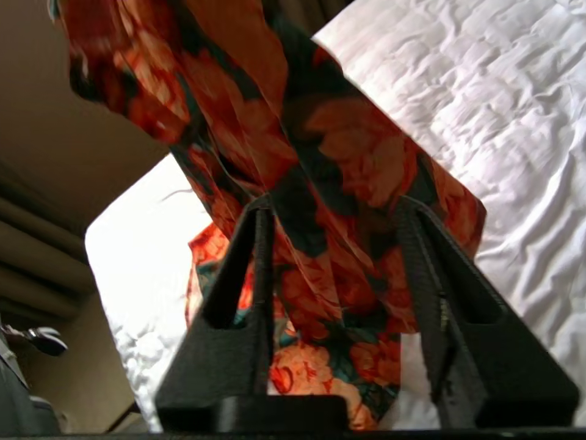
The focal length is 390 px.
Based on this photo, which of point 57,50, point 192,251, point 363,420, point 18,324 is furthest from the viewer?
point 18,324

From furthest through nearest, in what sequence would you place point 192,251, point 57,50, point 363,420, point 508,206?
point 57,50, point 192,251, point 508,206, point 363,420

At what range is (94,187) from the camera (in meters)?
1.647

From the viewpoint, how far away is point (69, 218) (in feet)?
5.307

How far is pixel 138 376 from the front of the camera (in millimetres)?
707

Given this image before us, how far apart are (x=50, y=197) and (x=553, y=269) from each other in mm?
1648

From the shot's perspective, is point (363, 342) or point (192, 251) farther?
point (192, 251)

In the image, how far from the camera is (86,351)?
5.184 ft

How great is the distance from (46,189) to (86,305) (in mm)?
526

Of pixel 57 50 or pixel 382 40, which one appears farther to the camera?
pixel 57 50

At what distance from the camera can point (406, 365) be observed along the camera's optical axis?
537 millimetres

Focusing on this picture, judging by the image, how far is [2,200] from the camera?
1.393 m

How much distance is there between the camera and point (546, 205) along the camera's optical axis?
573 mm

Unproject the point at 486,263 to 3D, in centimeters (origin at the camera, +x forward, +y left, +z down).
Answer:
(56.2, -28.2, 6.3)

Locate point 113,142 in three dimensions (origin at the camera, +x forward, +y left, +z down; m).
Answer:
(1.621, 0.732, -0.314)

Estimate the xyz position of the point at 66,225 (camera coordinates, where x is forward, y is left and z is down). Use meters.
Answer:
(1.617, 0.920, 0.024)

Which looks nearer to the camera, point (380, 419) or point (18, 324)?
point (380, 419)

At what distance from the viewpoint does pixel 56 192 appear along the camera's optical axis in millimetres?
1548

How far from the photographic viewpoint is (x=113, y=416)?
1382 millimetres

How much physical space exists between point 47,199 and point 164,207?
35.97 inches

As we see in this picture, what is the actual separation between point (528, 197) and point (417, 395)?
341 millimetres

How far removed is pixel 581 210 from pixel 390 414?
39.6 centimetres

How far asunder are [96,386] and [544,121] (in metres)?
1.629
